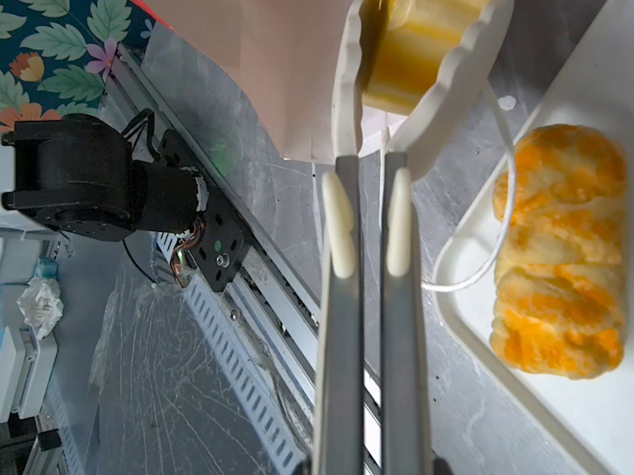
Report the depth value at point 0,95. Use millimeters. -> Estimated at 621mm.
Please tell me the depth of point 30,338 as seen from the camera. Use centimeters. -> I'd estimate 73.2cm.
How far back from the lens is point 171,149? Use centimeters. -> It's roughly 50.3cm from the lens.
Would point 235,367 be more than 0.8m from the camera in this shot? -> No.
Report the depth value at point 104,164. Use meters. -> 0.354m, roughly.
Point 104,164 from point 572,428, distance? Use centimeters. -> Looks like 37.2cm.
